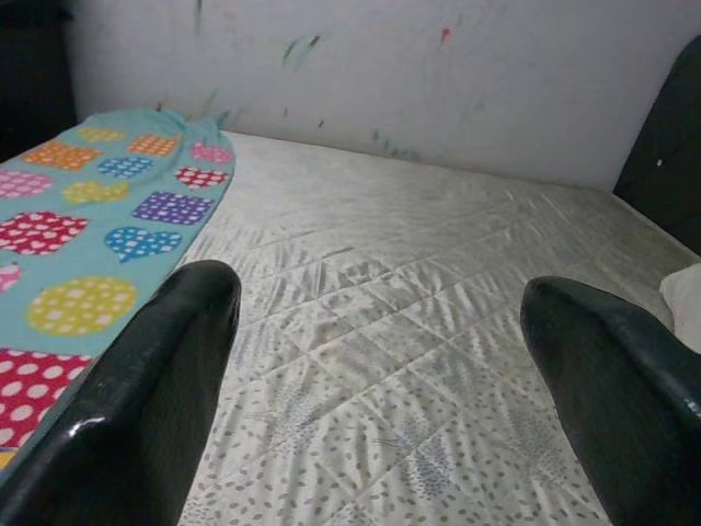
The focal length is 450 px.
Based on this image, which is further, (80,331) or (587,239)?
(587,239)

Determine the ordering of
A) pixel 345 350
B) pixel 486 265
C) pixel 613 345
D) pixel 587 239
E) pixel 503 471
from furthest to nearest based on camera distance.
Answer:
pixel 587 239
pixel 486 265
pixel 345 350
pixel 503 471
pixel 613 345

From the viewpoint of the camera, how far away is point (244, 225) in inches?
35.42

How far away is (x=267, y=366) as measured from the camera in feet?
1.888

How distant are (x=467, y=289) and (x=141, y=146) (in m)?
0.890

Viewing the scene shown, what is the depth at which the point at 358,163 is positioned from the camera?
53.69 inches

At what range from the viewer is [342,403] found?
1.783 ft

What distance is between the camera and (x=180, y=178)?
40.81 inches

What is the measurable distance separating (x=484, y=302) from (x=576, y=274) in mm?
310

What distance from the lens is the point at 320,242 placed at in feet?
2.916

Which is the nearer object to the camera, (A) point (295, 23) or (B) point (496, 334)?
(B) point (496, 334)

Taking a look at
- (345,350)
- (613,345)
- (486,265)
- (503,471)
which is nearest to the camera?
(613,345)

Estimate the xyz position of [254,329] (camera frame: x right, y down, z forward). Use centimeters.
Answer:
(-14.4, 9.2, 63.4)

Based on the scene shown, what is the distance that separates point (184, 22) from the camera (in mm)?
1306

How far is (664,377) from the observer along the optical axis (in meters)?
0.062

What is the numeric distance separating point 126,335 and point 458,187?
1.325 metres

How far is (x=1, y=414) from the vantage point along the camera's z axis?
461 mm

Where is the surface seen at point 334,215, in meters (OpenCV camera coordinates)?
(-0.048, -0.111, 1.009)

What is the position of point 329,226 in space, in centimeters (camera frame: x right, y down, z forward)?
(-5.7, -8.2, 96.0)

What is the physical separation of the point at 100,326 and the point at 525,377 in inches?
23.27

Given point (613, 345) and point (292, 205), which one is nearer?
point (613, 345)

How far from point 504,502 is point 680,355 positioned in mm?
476

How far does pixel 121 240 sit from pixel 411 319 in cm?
51.8
